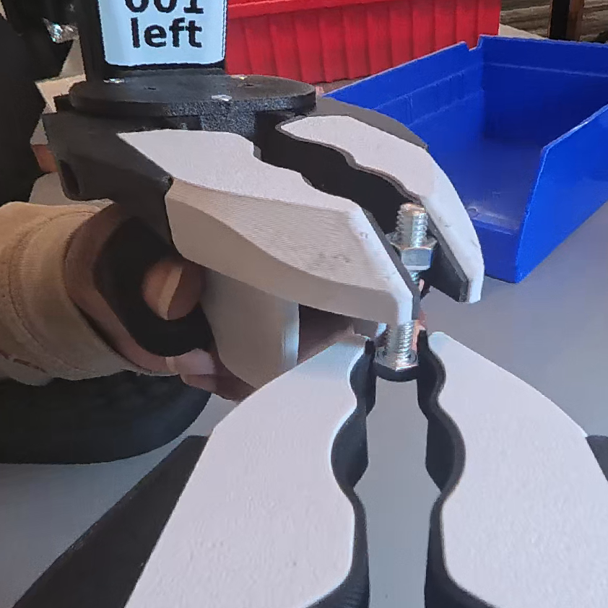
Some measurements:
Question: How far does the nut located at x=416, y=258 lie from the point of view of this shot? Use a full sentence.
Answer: Measured from the camera, the nut located at x=416, y=258 is 11.1 cm away.

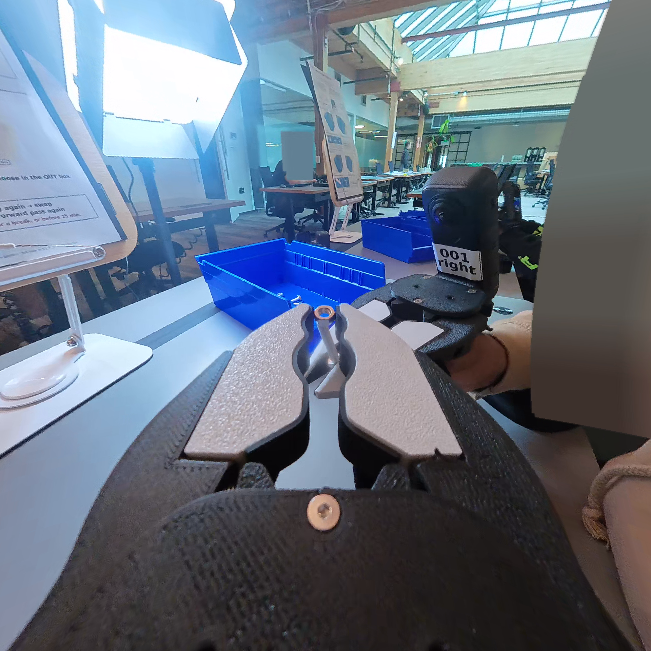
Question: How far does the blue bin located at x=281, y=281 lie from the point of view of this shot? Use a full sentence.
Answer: Measured from the camera, the blue bin located at x=281, y=281 is 67.4 cm away.

